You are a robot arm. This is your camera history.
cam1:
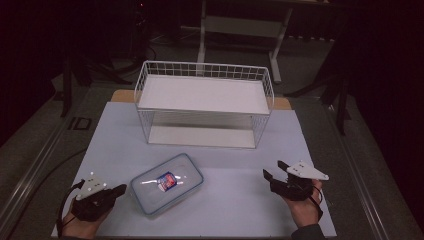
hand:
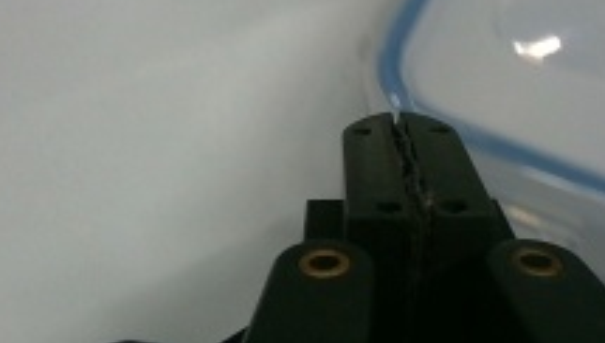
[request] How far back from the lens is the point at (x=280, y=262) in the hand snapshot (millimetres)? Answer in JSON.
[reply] {"estimate_mm": 76}
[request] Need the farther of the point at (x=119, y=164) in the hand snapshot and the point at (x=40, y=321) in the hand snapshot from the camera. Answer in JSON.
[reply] {"estimate": "point at (x=119, y=164) in the hand snapshot"}
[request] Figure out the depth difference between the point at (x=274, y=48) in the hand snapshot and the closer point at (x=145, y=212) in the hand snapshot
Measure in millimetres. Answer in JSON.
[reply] {"estimate_mm": 35}
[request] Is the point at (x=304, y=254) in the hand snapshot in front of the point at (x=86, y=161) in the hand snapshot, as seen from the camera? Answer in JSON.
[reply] {"estimate": true}
